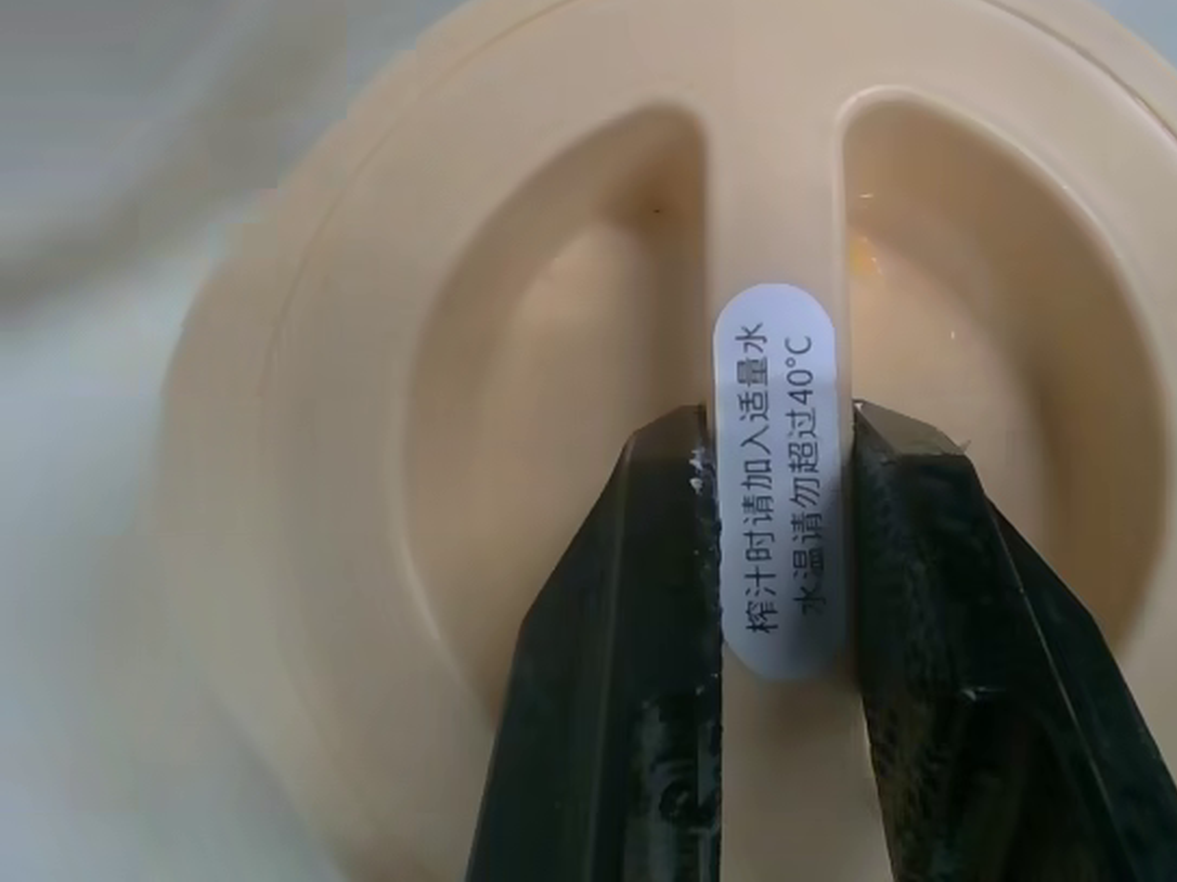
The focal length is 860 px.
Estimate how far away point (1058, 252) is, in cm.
10.3
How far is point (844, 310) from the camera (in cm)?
9.4
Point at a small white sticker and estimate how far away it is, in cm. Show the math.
Position in the image: (772, 334)
Opposite edges: (773, 284), (786, 678)
Span in pixels = sqrt((786 - 773)^2 + (678 - 284)^2) = 394 px
Actual span: about 4.1 cm
Depth = focal length * actual span / span in pixels = 860 * 4.1 / 394 = 8.9 cm
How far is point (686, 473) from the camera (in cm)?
7.5
